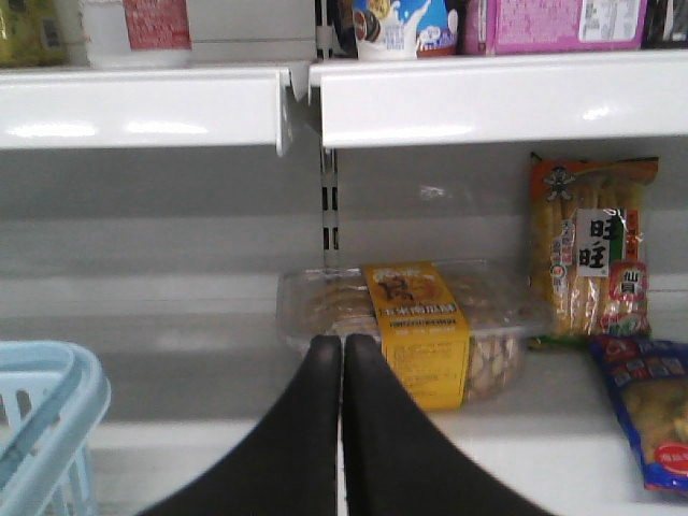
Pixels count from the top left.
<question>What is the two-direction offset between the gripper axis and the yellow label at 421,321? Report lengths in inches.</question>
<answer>The alignment correction needed for the yellow label at 421,321 in the tool frame is 2.7 in right and 5.9 in down.</answer>
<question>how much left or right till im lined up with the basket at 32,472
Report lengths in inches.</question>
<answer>To be in line with the basket at 32,472, the fingertips should slide 5.3 in left.</answer>
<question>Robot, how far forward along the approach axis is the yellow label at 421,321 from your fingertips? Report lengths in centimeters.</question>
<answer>Moving straight along its axis, the tool tip reaches the level of the yellow label at 421,321 after 28.7 cm.</answer>
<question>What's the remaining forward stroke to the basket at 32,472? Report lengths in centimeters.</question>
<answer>To be level with the basket at 32,472, the gripper must still advance 8.2 cm.</answer>
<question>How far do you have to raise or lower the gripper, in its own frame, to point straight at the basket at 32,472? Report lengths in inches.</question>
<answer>The gripper's vertical error to the basket at 32,472, expressed in its own frame, is 4.2 in down.</answer>
